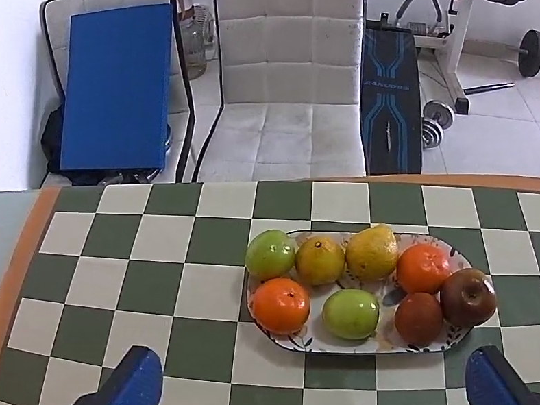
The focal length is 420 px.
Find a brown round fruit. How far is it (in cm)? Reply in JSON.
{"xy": [416, 322], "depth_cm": 42.0}
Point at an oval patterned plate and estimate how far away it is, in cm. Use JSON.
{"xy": [314, 337], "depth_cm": 45.2}
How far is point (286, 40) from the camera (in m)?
1.04
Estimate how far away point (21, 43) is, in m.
0.83
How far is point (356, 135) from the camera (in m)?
1.09
